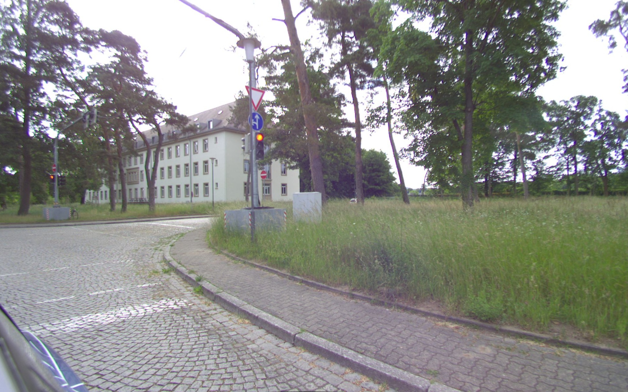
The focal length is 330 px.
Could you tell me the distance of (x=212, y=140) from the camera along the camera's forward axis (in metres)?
51.3

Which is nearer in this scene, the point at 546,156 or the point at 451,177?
the point at 451,177

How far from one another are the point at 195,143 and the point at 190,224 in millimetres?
36921

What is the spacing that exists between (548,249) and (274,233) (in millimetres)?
5549

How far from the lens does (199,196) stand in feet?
176

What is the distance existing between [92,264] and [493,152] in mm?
18850

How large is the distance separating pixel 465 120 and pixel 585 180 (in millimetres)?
83097

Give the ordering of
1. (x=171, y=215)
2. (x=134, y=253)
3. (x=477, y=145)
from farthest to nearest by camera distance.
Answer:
(x=171, y=215) > (x=477, y=145) > (x=134, y=253)

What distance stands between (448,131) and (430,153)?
8.43 ft

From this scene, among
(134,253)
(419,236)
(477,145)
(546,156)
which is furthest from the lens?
(546,156)

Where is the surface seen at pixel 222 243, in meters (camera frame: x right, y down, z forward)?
(-2.46, 1.35, 9.27)

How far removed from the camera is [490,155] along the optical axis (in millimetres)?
18112

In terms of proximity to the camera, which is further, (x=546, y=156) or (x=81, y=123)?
(x=546, y=156)

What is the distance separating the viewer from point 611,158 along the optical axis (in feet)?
256

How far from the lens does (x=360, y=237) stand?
6.17m

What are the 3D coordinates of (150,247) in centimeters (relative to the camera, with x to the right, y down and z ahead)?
(-539, 173, 1111)

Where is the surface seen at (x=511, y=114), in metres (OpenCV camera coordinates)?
(9.95, -3.84, 16.02)

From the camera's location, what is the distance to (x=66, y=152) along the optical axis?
98.3ft

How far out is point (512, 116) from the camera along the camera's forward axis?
52.5ft

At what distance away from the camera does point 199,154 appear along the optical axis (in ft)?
176

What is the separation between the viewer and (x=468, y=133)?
57.9 feet

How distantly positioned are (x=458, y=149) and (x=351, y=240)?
547 inches

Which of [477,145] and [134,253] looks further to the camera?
[477,145]
